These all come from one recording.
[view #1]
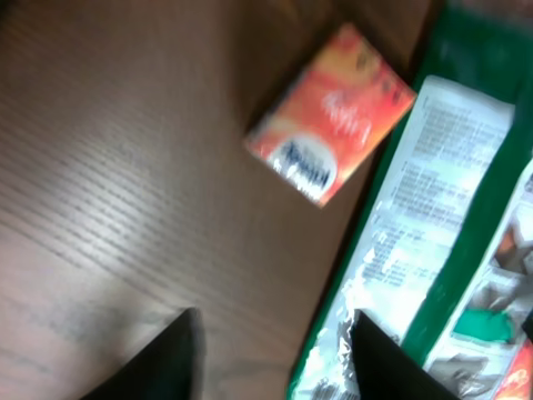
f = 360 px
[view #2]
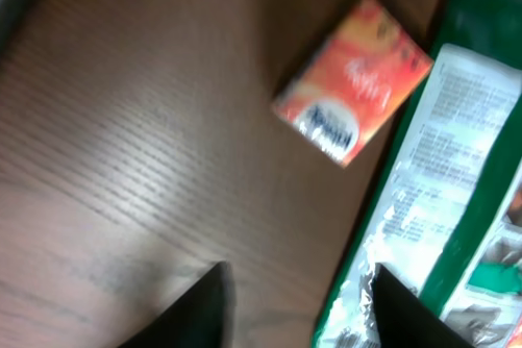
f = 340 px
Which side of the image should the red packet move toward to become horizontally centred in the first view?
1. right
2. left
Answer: 2
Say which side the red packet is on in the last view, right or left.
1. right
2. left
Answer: 1
